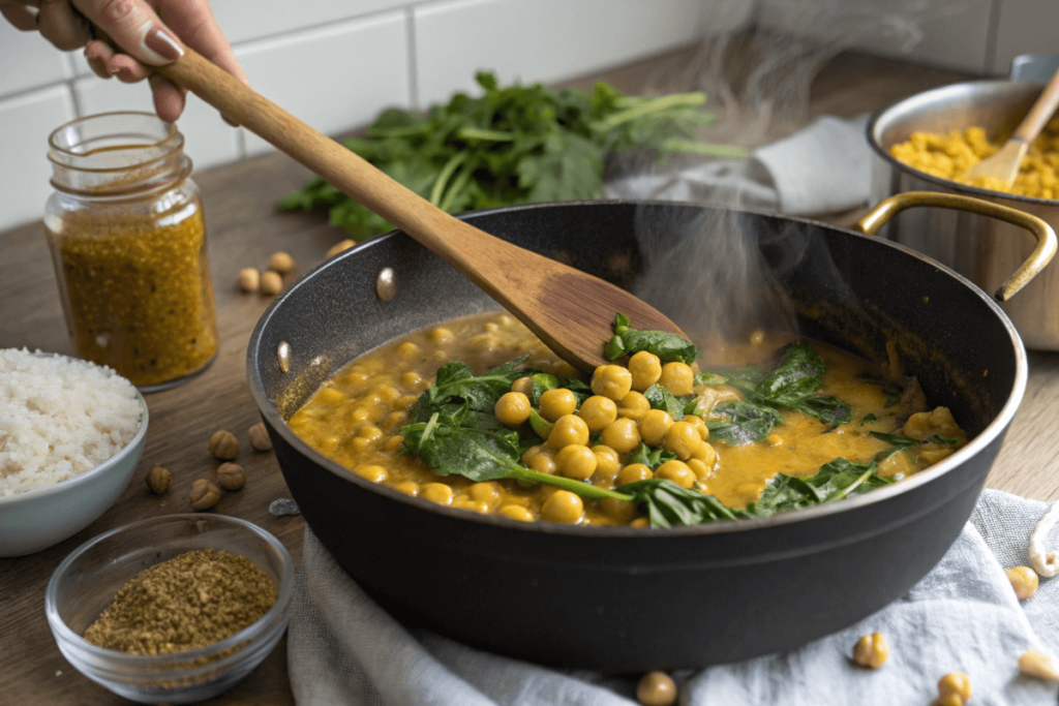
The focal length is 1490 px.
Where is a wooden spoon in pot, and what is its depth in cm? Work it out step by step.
Location: (458, 243)
Endpoints: (171, 64), (678, 332)
Apparent size = √((678 − 171)² + (332 − 64)²) = 573 px
True size ≈ 24.0 cm
Distance = focal length × true size / apparent size = 1490 × 24.0 / 573 = 62.4 cm
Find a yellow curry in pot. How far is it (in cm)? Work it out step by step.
Location: (616, 429)
Endpoints: (294, 418), (966, 439)
Apparent size = √((966 − 294)² + (439 − 418)²) = 672 px
True size ≈ 26.7 cm
Distance = focal length × true size / apparent size = 1490 × 26.7 / 672 = 59.2 cm
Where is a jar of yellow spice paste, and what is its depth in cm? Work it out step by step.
Location: (131, 248)
Endpoints: (101, 115), (161, 388)
Apparent size = √((161 − 101)² + (388 − 115)²) = 280 px
True size ≈ 12.0 cm
Distance = focal length × true size / apparent size = 1490 × 12.0 / 280 = 63.9 cm
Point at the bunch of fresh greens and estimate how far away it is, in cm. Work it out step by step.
Location: (511, 148)
Endpoints: (281, 200), (707, 114)
Apparent size = √((707 − 281)² + (200 − 114)²) = 435 px
True size ≈ 24.1 cm
Distance = focal length × true size / apparent size = 1490 × 24.1 / 435 = 82.5 cm
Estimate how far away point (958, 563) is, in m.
0.546
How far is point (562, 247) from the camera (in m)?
0.685
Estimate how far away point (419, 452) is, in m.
0.575
